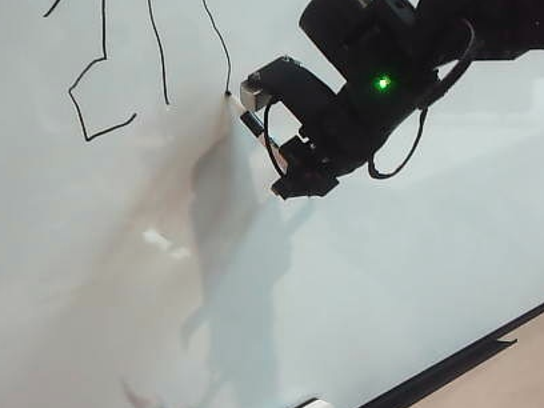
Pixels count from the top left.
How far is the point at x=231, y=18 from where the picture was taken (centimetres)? About 60 cm from the camera.
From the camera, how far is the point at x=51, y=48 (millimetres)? 512 mm or so.
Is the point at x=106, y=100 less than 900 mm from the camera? Yes
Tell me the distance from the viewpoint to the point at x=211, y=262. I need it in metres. It's roughly 0.64 m from the lens.
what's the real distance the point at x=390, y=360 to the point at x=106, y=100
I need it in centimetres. Roughly 51 cm in a straight line.
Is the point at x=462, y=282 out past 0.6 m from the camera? Yes
